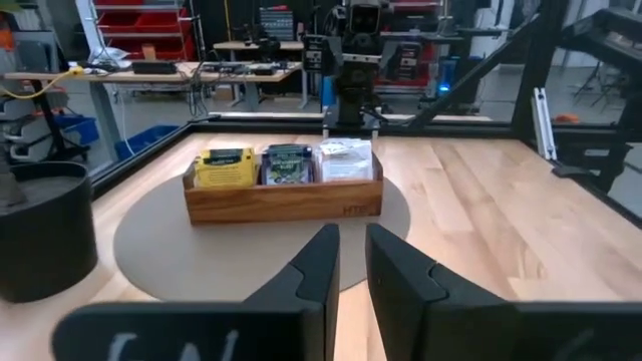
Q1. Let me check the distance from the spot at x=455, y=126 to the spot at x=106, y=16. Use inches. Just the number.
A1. 194.8

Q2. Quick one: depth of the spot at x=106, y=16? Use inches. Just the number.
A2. 160.2

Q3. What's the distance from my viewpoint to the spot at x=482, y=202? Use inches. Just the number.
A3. 17.8

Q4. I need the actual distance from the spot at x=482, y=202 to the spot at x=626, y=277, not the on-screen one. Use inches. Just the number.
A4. 6.7

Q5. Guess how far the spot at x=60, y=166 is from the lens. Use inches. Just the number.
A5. 13.2

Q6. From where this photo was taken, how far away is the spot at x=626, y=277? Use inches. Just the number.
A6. 12.5

